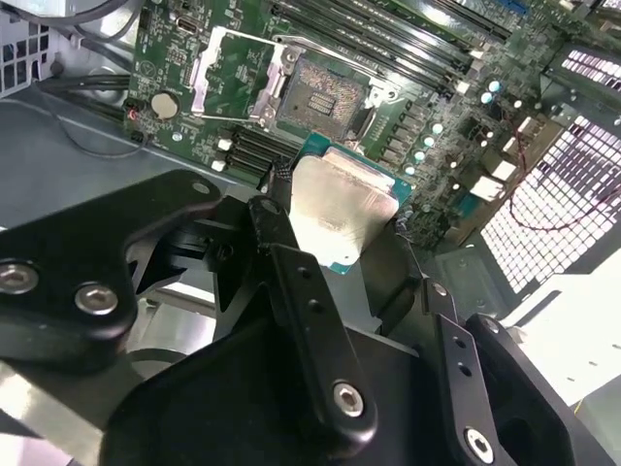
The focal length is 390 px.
When you look at this photo, can you tell me which of the two, the spot at pixel (191,29) or the spot at pixel (467,139), is positioned farther away from the camera that took it?
The spot at pixel (467,139).

the depth at the spot at pixel (123,50)? (in cm)
29.7 centimetres.

Answer this for the image: the spot at pixel (220,222) closer to the camera than the spot at pixel (83,267)?
No.

If I'm looking through this camera, how far away is the spot at pixel (74,56)? (in cm)
30.2 centimetres.

Determine whether the spot at pixel (433,15) is located at a distance greater than 10 centimetres from the camera.
Yes.

Kindly provide the distance between the spot at pixel (83,267) and the spot at pixel (433,15). (in cm)
28.1 centimetres.

